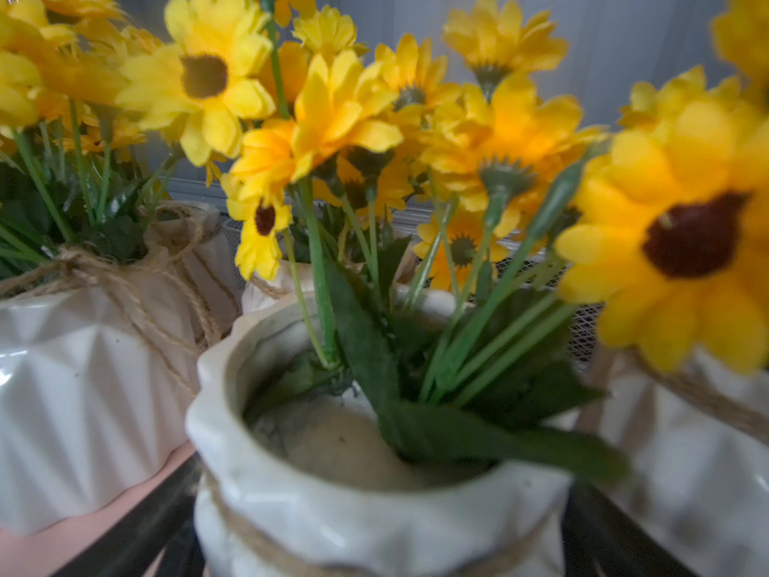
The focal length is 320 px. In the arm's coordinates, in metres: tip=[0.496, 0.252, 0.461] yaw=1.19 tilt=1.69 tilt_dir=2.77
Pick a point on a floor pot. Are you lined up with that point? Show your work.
Floor pot: at (366, 530)
Spot straight below the gripper: (381, 466)
Gap right in the image ≈ -0.004 m
Gap up in the image ≈ -0.037 m
Image right, in the arm's axes = (cos(yaw), sin(yaw)) = (cos(1.19), sin(1.19)) = (0.372, 0.928)
Image up, in the arm's axes = (-sin(yaw), cos(yaw)) = (-0.928, 0.372)
Move = gap right × image right + gap up × image up = -0.004 × (0.372, 0.928) + (-0.037) × (-0.928, 0.372) = (0.033, -0.017) m
Goal = tip + move = (0.496, 0.252) + (0.033, -0.017) = (0.529, 0.235) m
Length of the move = √(0.033² + (-0.017)²) = 0.037 m
Lined up (within 0.02 m)? 0.037 ≥ 0.02, so no
